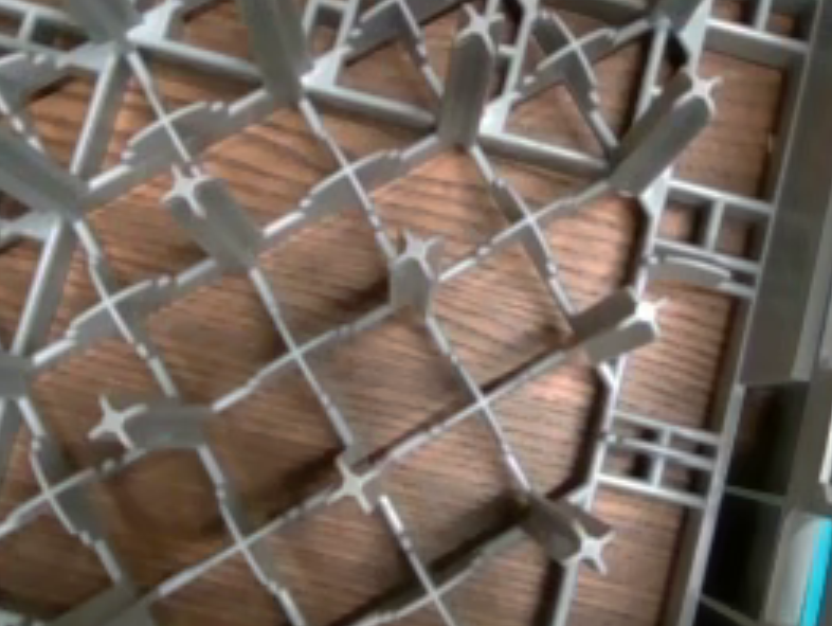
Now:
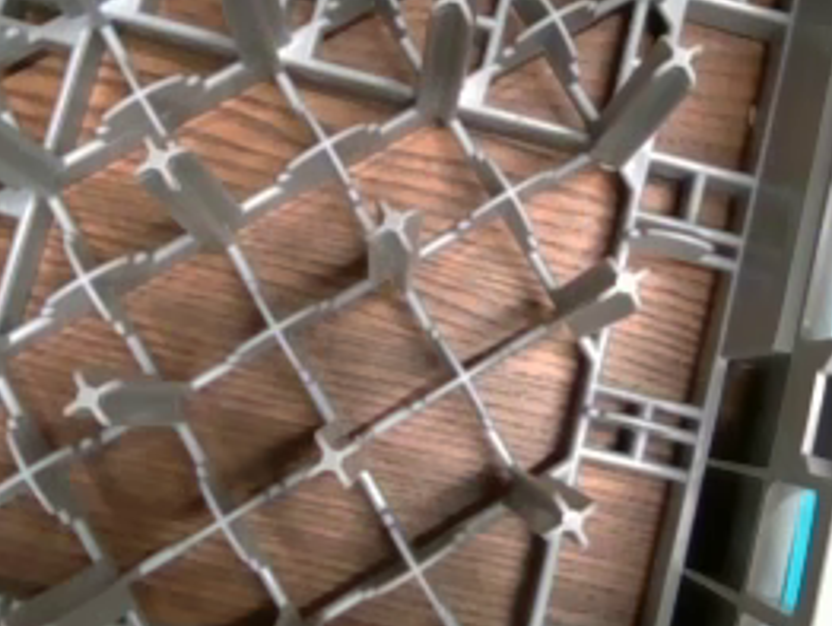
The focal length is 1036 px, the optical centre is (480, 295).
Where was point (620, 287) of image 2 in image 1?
[640, 316]
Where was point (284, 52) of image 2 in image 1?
[306, 79]
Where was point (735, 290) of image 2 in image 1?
[752, 317]
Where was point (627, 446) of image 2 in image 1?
[644, 472]
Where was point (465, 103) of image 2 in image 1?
[485, 129]
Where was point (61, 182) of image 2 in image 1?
[86, 206]
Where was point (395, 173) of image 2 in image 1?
[415, 198]
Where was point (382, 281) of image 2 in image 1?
[402, 306]
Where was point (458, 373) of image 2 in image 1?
[477, 398]
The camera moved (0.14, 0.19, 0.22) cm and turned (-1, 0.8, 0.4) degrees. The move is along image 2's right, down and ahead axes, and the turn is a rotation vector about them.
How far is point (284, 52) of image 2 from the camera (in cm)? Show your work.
Match in image 1: (306, 79)
Lens distortion: small
Without the rotation = (306, 79) rotated by (1, -0.8, -0.4) degrees = (289, 61)
Disparity in y = 61 - 52 = 9 px, too small to triangulate
Depth by eye ≈ 30.2 cm
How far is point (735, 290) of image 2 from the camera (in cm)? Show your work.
Match in image 1: (752, 317)
Lens distortion: small
Without the rotation = (752, 317) rotated by (1, -0.8, -0.4) degrees = (737, 297)
Disparity in y = 297 - 290 = 7 px, too small to triangulate
Depth by eye ≈ 30.5 cm
